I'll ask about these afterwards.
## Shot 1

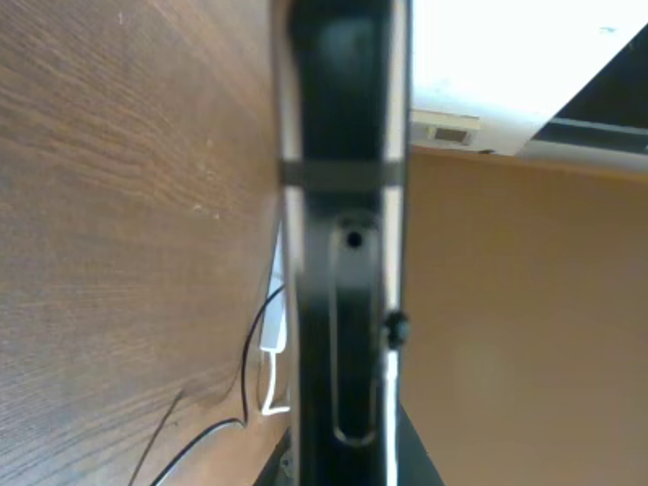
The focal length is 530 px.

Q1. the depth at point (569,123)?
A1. 105.4 centimetres

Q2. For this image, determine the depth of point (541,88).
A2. 69.7 centimetres

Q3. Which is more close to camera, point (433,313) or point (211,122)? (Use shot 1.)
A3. point (211,122)

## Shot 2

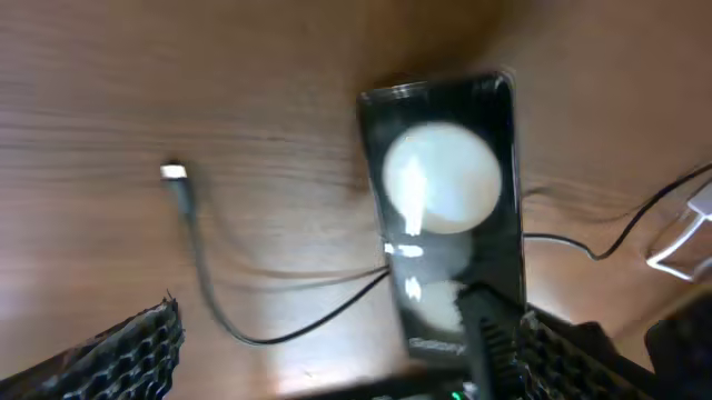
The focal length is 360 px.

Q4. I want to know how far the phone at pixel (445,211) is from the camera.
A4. 17.6 centimetres

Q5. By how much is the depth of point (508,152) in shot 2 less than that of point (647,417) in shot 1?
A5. 80.6 centimetres

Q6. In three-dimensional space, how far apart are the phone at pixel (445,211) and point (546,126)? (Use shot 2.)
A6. 11.5 centimetres

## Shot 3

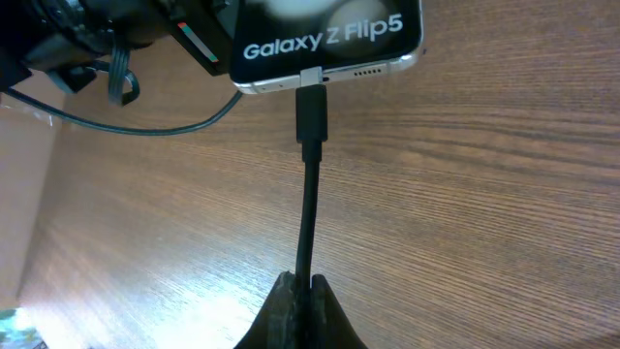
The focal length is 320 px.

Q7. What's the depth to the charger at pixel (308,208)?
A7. 10.4 centimetres

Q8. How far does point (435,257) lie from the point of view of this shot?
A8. 20.2 centimetres

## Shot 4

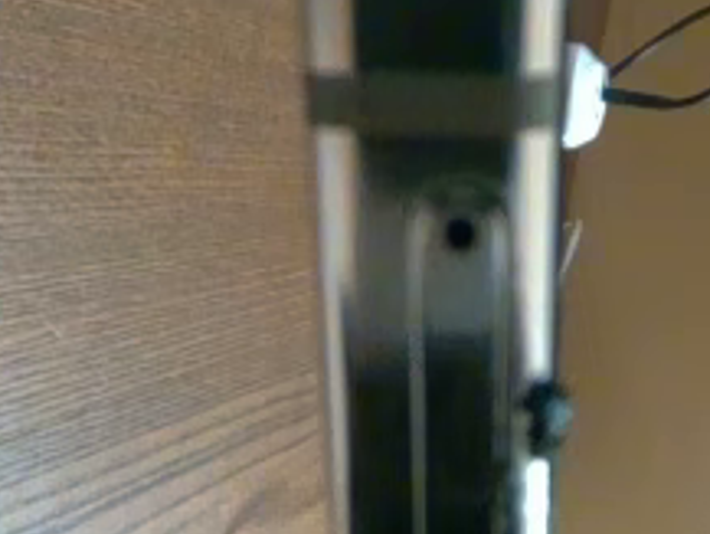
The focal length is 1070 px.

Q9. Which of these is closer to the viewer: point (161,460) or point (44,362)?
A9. point (44,362)

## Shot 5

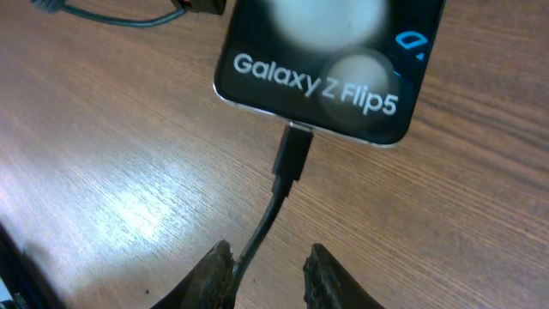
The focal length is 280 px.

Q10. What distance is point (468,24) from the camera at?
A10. 16.7 centimetres

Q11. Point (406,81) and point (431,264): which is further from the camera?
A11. point (431,264)

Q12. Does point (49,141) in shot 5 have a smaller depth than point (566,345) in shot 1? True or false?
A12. true

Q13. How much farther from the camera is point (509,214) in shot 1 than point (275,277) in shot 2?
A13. 79.7 centimetres

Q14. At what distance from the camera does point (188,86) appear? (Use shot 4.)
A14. 26.8 centimetres

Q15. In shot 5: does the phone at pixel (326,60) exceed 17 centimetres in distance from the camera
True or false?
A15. false

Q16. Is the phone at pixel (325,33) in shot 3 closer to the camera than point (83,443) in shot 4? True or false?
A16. true

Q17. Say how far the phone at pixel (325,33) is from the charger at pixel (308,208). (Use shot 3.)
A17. 6.1 centimetres

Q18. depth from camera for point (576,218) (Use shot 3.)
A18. 16.5 centimetres

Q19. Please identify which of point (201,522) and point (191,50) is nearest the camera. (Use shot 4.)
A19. point (191,50)

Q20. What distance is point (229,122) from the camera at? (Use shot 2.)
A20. 16.5 centimetres

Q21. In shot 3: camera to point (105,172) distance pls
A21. 50.8 centimetres

